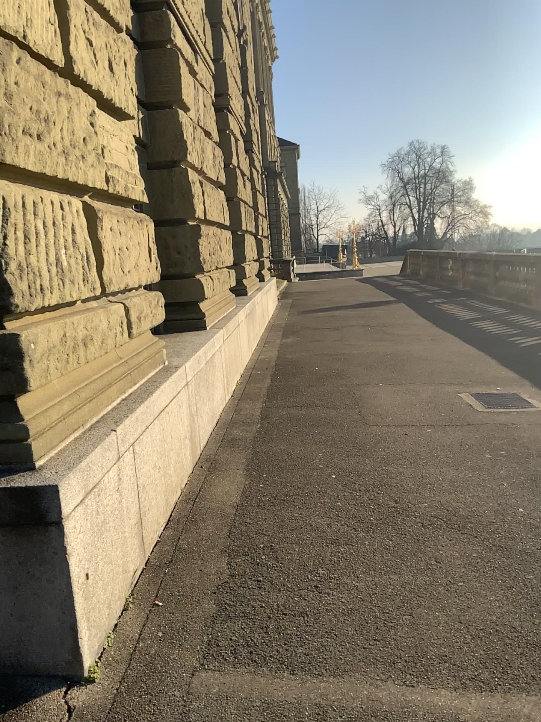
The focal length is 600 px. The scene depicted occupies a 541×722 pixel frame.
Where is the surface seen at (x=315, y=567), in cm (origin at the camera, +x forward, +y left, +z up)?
(279, -22, -99)

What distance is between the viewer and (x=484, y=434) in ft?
14.9

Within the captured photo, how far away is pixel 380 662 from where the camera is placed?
84.4 inches

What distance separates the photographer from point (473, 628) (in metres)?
2.31

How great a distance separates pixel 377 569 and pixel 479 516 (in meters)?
0.80

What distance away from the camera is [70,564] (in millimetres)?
2051

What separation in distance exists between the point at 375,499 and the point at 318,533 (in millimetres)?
526

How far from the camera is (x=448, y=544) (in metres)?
2.93

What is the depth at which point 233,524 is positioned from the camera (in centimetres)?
326

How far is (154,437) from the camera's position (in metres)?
3.10

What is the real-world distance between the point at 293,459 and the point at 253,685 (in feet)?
7.26

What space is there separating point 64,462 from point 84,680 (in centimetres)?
75

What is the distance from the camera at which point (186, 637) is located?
231 cm

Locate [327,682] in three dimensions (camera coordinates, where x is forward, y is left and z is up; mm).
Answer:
(2049, -197, -1123)

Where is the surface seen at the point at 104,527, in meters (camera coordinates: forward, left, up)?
(2.33, 0.64, -0.68)

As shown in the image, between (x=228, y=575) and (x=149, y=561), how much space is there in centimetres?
43

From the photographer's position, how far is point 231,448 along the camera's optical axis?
4.53 m
